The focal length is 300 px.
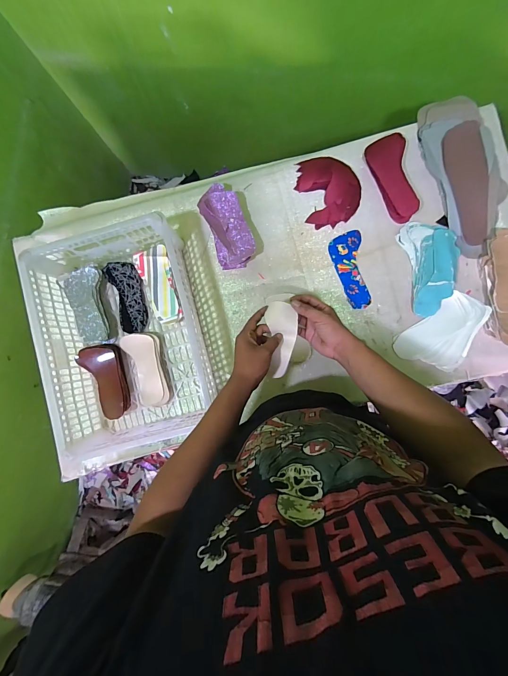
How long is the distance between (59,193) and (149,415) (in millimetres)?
865

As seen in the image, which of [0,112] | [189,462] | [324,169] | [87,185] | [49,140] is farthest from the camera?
[87,185]

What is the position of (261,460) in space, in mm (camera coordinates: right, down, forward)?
(8, 141, 348)

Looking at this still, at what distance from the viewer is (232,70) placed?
2.823 ft

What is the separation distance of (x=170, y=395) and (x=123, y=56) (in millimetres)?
946

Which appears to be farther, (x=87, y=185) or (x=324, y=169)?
(x=87, y=185)

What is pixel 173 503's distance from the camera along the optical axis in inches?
15.70

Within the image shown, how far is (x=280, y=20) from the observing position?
73.6cm

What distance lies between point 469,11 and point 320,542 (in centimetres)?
103.6

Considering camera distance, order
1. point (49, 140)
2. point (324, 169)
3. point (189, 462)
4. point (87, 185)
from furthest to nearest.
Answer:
point (87, 185) → point (49, 140) → point (324, 169) → point (189, 462)

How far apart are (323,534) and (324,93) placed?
1.13 metres

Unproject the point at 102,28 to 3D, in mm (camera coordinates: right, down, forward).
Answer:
(-384, -787, 770)

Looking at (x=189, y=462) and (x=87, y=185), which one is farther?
(x=87, y=185)

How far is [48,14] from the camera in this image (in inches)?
29.43

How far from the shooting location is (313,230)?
0.72 m

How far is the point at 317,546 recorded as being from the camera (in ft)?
0.75

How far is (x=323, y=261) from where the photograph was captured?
71.6 cm

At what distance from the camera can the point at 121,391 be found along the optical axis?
2.281 feet

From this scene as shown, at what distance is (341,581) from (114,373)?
2.045ft

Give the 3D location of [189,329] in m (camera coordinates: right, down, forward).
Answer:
(-0.128, -0.017, 0.602)

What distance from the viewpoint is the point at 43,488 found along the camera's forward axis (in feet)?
3.69

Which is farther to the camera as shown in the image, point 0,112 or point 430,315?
point 0,112

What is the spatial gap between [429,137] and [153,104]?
0.86 meters
